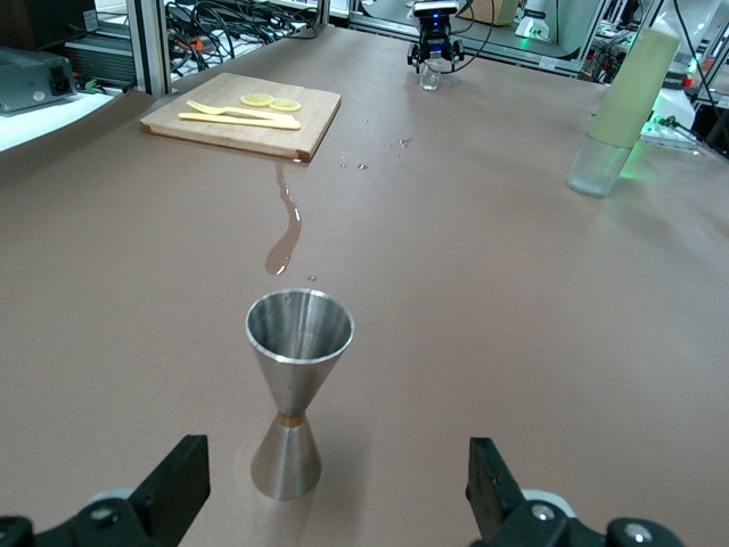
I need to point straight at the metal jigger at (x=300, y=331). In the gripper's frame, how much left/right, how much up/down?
The in-plane displacement from the gripper axis to the metal jigger at (x=300, y=331) amounts to 2.4 cm to the left and 3.1 cm up.
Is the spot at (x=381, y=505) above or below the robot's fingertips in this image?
The spot at (x=381, y=505) appears below the robot's fingertips in the image.
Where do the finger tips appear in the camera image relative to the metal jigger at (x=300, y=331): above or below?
In the camera image, the finger tips are below the metal jigger at (x=300, y=331).
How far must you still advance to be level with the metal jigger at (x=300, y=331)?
Depth-wise, along the approach, the metal jigger at (x=300, y=331) lies in front of the fingers by 6.0 cm.
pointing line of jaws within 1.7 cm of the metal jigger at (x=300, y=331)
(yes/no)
no
